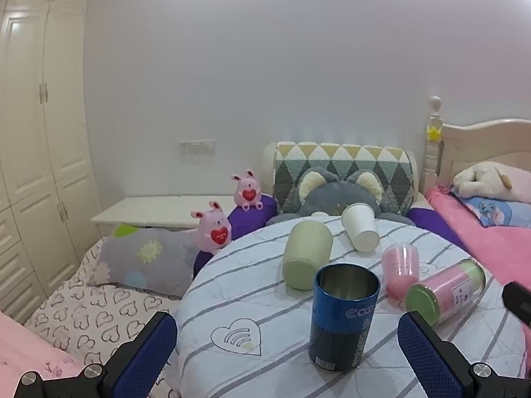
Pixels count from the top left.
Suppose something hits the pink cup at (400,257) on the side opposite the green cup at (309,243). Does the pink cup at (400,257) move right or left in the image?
left
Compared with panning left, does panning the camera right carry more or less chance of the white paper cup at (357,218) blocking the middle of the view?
more
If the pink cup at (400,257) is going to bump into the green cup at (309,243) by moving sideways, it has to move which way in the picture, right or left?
left
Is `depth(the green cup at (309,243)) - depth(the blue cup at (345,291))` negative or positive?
positive
